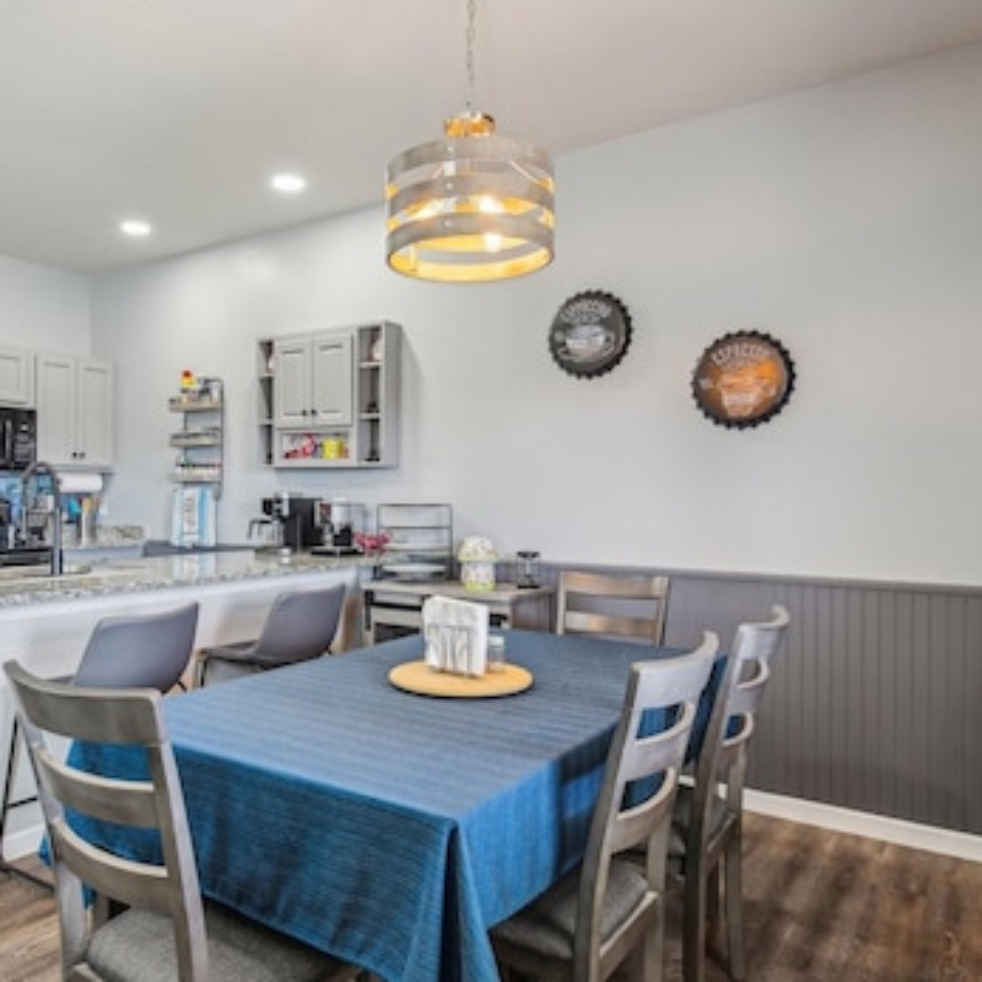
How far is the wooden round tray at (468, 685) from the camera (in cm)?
215.4
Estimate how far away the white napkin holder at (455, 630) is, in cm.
223.2
